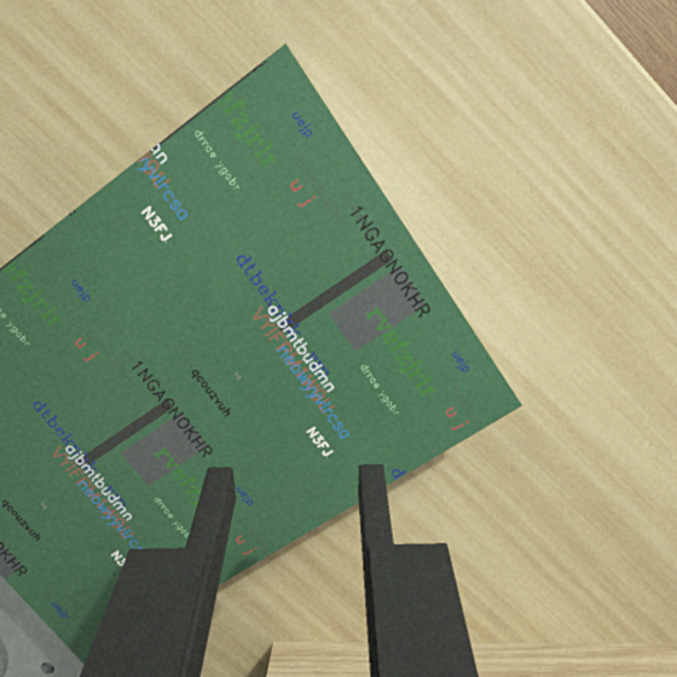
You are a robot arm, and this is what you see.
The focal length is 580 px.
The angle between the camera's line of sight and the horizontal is 75°.
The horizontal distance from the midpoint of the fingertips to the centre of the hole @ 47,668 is 16.4 centimeters.
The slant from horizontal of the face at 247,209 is 0°.
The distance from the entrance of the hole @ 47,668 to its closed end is 0.3 centimeters.
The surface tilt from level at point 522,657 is 90°.
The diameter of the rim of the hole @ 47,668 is 0.6 centimeters.
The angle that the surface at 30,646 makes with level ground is 0°.
